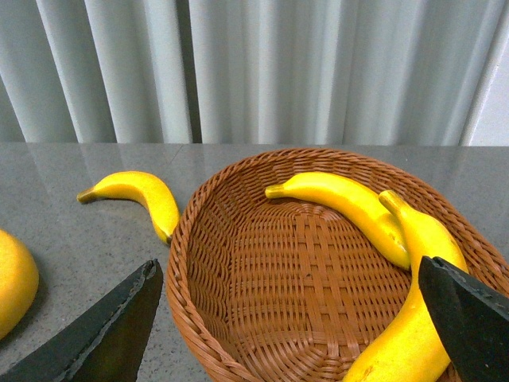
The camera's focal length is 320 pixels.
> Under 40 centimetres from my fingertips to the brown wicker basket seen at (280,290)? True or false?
true
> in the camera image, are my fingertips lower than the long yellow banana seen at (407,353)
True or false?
false
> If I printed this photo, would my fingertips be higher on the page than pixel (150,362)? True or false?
true
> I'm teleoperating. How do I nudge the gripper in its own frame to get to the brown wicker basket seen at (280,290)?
1.4 centimetres to the right, then 14.5 centimetres down, then 12.6 centimetres forward
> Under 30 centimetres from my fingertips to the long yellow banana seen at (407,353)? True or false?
true
